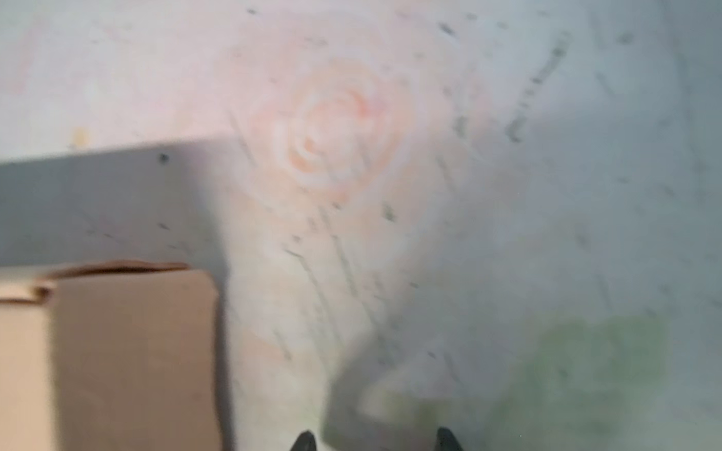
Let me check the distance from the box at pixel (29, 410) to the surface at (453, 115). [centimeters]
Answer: 11.2
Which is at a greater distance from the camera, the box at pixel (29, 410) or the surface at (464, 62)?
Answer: surface at (464, 62)
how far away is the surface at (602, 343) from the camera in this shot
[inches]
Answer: 3.4
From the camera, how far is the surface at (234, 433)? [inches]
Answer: 4.2
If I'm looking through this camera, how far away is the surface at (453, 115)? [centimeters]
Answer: 9.7
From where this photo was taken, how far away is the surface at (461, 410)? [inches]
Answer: 3.6
